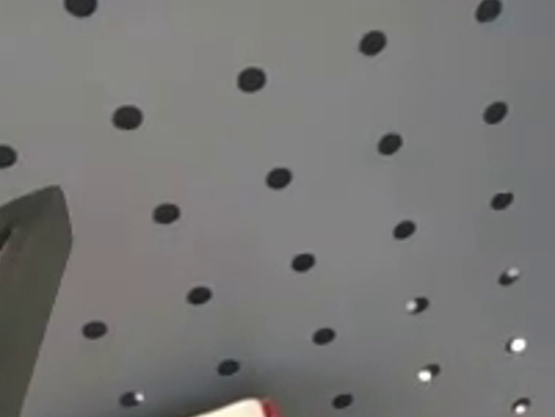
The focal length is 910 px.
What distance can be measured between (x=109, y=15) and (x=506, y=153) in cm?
9.2

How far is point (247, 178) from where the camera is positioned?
0.629ft

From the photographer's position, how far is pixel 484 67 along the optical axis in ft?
0.617

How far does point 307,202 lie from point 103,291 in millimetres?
49

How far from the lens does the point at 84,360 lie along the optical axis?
0.211 m

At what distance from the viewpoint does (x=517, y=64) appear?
0.190m

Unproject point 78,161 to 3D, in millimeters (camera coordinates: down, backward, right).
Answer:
(-9, -181, -38)

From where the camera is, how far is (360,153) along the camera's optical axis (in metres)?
0.194

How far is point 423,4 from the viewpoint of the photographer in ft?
0.581

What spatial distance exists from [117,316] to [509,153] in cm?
9.6

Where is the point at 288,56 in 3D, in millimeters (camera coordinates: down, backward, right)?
(-29, -177, 3)

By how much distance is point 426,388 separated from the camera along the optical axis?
241 mm

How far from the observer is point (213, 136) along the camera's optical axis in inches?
7.25

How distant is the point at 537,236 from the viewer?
21.9 cm

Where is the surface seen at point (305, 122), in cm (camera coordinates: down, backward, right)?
(-1.7, -18.7, 0.6)
